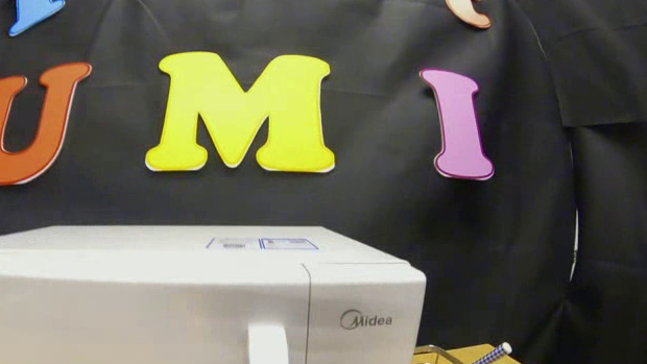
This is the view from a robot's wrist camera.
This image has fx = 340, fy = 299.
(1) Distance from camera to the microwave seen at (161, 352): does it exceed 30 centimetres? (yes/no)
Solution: No.
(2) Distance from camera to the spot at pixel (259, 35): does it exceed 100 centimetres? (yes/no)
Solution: No.
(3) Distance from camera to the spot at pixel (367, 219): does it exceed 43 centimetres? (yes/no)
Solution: Yes.
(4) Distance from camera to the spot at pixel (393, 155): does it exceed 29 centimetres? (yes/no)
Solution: Yes.
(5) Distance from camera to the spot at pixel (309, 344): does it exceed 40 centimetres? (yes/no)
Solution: No.
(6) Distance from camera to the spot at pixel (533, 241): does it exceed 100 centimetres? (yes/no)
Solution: No.
